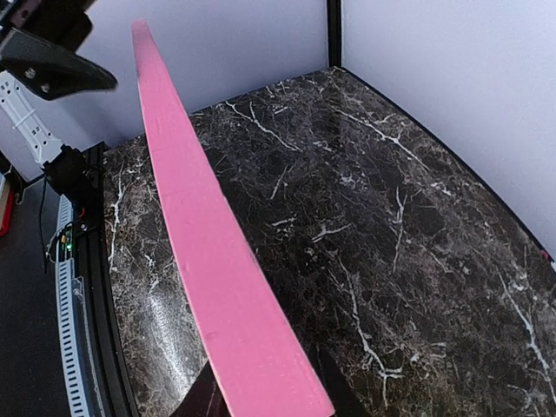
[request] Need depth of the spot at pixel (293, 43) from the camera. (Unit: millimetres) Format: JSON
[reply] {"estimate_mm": 753}
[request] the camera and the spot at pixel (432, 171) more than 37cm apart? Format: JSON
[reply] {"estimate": true}
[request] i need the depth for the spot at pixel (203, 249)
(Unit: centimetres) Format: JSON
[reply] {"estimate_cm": 8.2}
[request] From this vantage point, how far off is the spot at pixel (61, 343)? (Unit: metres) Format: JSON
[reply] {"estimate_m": 0.386}
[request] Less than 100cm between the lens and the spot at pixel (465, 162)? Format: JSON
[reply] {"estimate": true}
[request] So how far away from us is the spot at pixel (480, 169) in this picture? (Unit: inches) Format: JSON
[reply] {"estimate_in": 19.7}
